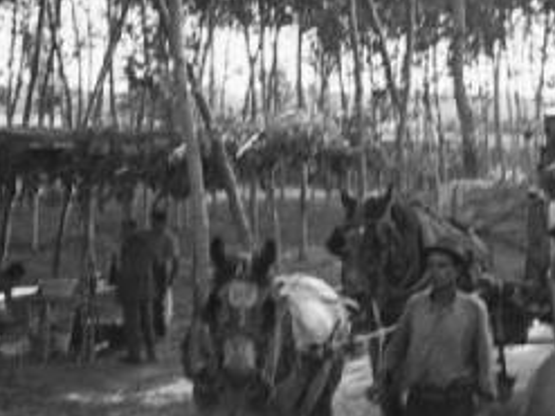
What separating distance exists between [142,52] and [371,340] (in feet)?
103

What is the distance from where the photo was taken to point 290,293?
10.1 metres

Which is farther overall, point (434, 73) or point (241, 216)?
point (434, 73)

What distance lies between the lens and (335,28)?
41272 mm

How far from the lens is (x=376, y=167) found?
116 ft

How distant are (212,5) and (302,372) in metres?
25.9

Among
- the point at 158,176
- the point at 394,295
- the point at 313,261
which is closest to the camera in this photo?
the point at 394,295

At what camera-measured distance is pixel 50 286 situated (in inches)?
848

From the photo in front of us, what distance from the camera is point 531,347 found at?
1799cm

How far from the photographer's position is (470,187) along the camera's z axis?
49.7 ft

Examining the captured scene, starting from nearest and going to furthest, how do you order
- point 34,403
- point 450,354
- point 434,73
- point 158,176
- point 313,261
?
1. point 450,354
2. point 34,403
3. point 158,176
4. point 313,261
5. point 434,73

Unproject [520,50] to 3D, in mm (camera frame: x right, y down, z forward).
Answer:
(7712, -5015, 52111)

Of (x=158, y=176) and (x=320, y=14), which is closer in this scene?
(x=158, y=176)

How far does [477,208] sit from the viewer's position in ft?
49.0

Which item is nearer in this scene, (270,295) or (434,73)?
(270,295)

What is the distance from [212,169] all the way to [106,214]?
1646 cm

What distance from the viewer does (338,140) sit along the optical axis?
32.5 meters

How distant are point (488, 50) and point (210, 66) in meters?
7.45

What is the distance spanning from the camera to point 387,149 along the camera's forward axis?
1605 inches

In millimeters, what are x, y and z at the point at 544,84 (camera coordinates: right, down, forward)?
(8294, -3848, 50785)

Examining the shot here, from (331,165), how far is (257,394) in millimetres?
24022

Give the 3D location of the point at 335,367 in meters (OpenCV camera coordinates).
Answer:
(0.38, 1.03, 10.61)

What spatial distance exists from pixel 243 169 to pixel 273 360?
20893 mm
